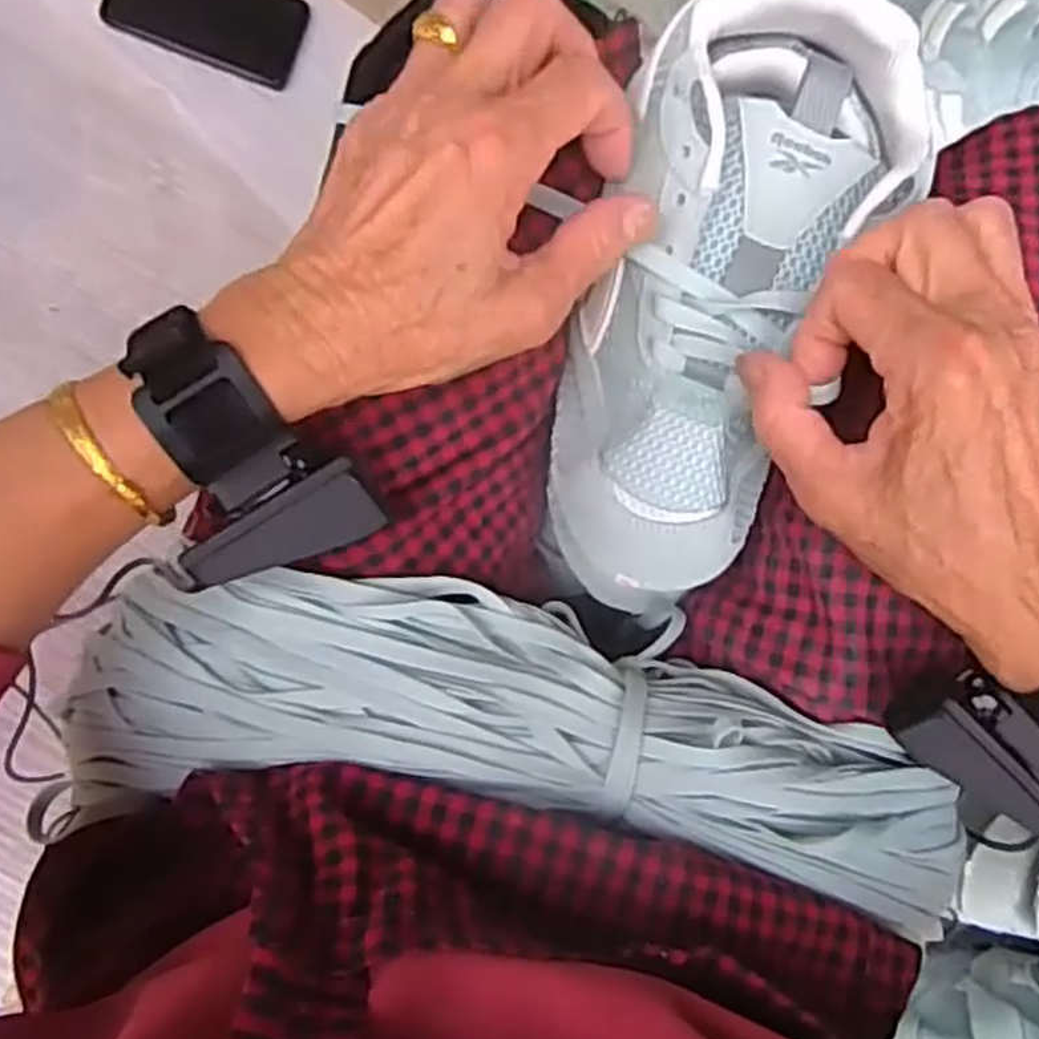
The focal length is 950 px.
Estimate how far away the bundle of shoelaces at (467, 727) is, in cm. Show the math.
Edges: (71, 687), (960, 812)
Real size ≈ 35.3 cm
Size in pixels = √((960 - 71)² + (812 - 687)²) = 898 px
Depth = focal length × real size / size in pixels = 950 × 35.3 / 898 = 37.3 cm
